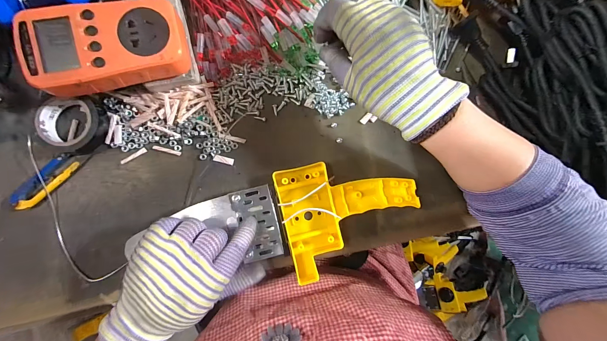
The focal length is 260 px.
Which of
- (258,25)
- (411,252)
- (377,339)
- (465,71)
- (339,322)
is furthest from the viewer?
(411,252)

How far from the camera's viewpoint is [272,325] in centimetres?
24.6

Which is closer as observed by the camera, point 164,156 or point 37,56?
point 37,56

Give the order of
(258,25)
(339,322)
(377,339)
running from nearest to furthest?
(377,339) → (339,322) → (258,25)

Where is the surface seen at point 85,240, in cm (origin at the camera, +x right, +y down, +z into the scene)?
(-23.1, 7.4, 27.7)

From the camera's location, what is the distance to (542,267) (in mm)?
242

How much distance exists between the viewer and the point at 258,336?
0.240 metres

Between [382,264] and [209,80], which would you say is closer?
[209,80]

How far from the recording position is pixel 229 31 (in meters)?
0.264

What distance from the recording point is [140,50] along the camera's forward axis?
0.750 feet

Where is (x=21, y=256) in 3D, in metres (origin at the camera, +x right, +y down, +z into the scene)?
(-0.288, 0.088, 0.267)

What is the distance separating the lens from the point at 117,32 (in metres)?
0.226

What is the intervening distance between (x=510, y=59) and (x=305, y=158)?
29.1 centimetres

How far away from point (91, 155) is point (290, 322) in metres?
0.269

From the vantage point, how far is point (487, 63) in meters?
0.331

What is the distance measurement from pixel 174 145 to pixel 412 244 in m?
0.980

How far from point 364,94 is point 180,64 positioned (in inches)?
6.77

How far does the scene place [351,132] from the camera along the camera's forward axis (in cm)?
32.2

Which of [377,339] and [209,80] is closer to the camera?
[377,339]

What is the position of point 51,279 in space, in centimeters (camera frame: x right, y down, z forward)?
(-26.0, 11.2, 26.9)

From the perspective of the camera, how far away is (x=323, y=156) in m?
0.318

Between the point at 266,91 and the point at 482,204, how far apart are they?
257 mm
